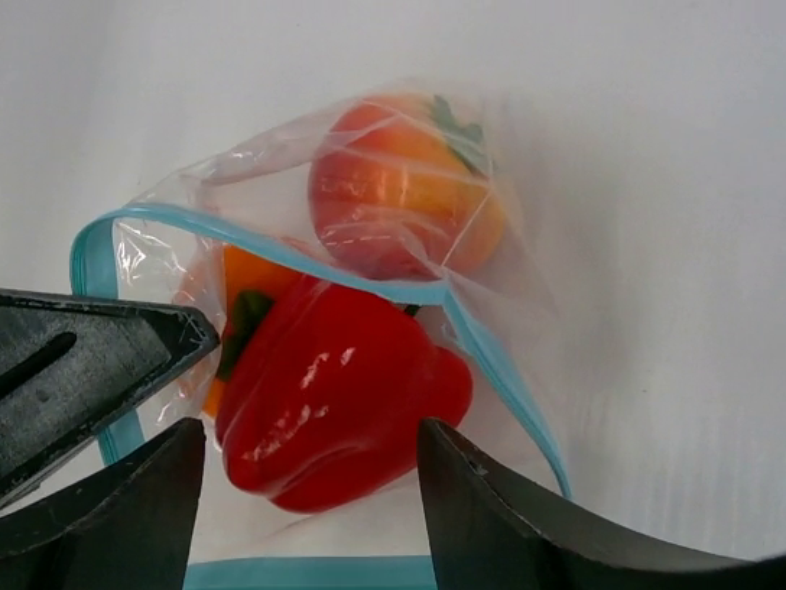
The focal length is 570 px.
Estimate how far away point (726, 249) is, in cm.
19.4
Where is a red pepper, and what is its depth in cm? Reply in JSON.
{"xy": [338, 376], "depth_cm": 17.0}
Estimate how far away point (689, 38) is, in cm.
21.1
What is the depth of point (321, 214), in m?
0.198
